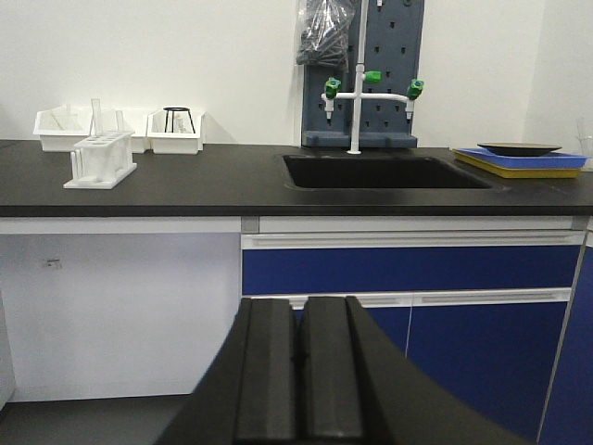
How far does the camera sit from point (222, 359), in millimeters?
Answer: 93
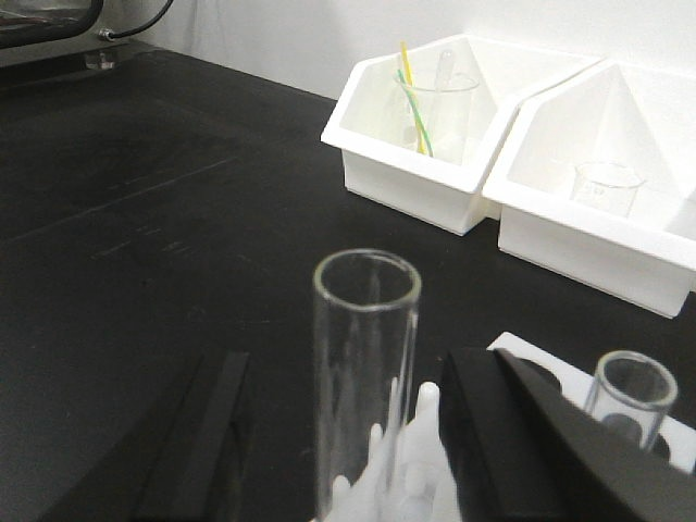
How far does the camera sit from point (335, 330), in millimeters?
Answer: 115
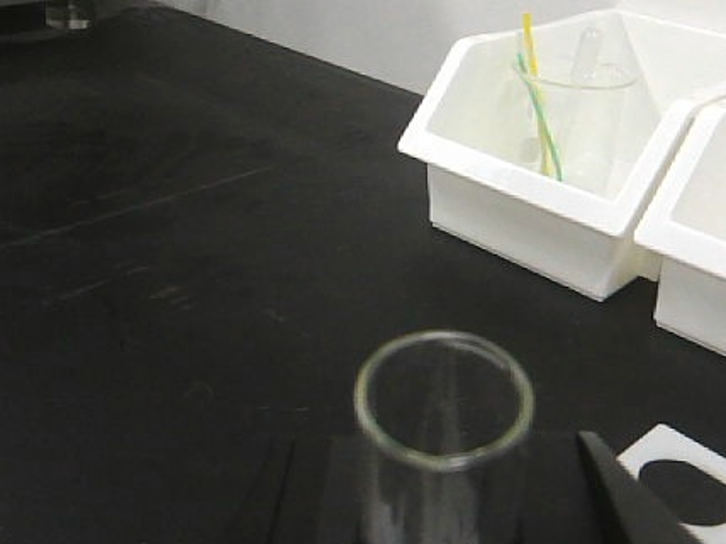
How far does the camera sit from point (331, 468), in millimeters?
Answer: 101
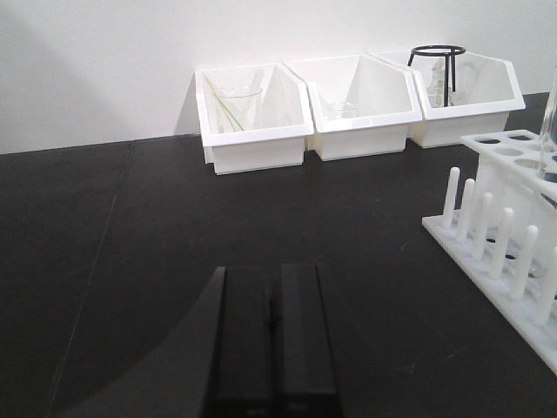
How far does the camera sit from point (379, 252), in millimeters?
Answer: 437
